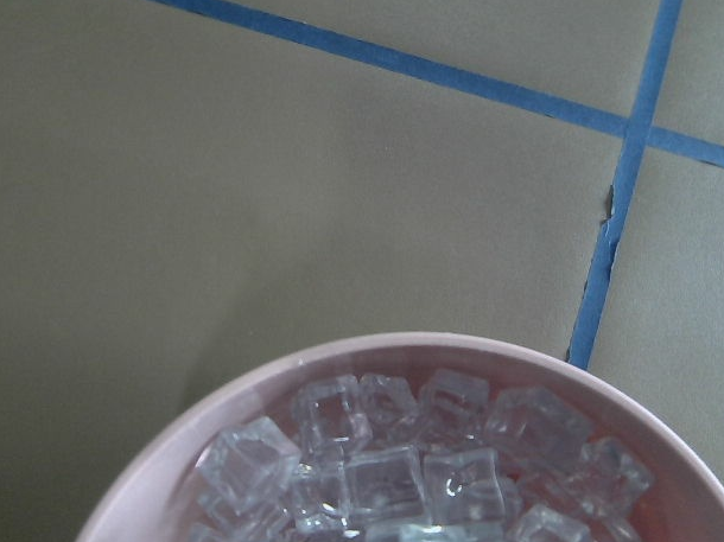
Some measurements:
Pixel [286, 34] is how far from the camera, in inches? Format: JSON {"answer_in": 10.1}
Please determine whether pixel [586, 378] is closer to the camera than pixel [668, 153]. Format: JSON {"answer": true}
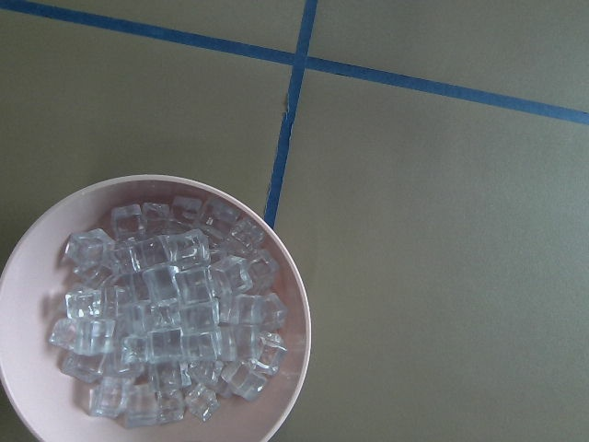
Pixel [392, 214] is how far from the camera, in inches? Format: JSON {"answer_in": 14.5}
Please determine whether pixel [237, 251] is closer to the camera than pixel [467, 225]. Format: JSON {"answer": true}
